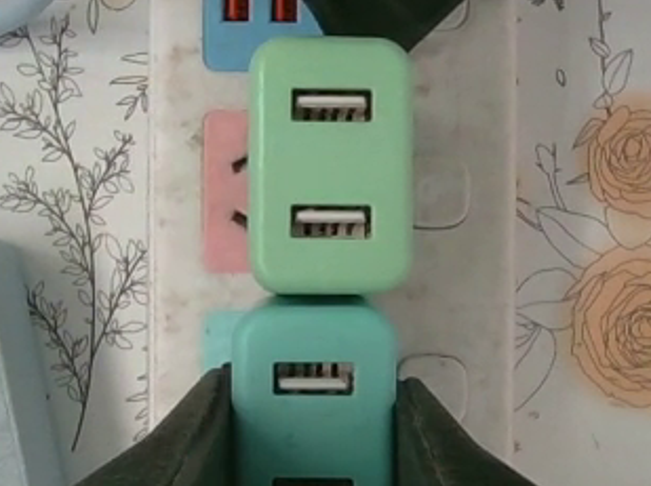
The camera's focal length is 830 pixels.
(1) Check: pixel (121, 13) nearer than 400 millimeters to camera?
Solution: yes
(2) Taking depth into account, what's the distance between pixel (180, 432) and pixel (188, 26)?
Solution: 97 millimeters
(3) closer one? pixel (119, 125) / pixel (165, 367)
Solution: pixel (165, 367)
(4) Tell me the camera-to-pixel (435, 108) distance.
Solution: 175 millimeters
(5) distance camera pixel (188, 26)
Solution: 176 millimeters
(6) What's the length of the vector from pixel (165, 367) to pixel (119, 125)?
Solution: 65 millimeters
